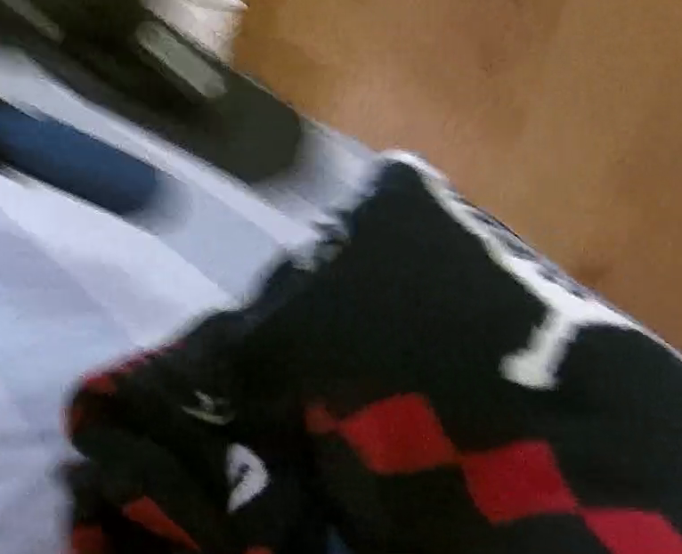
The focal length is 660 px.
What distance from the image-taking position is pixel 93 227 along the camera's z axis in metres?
0.32

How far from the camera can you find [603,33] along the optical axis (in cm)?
35.6

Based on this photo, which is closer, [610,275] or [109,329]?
[109,329]

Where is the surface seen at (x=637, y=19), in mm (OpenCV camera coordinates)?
(170, -156, 339)

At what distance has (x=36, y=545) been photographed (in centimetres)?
17.1

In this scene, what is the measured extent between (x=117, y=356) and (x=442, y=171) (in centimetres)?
28.4

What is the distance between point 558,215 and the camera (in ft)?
1.34

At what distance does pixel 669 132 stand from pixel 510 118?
0.11 metres

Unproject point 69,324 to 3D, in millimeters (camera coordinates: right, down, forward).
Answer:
(-111, 17, 257)

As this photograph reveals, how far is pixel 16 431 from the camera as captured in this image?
0.20 meters

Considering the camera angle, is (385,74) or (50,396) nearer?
(50,396)

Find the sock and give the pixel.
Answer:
(496, 412)

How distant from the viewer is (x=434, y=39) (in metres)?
0.44

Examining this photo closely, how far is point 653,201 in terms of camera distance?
0.36 m

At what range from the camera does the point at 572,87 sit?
380mm

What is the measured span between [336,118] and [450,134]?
0.347 ft

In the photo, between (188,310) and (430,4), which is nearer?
(188,310)

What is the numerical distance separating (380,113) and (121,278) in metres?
0.26
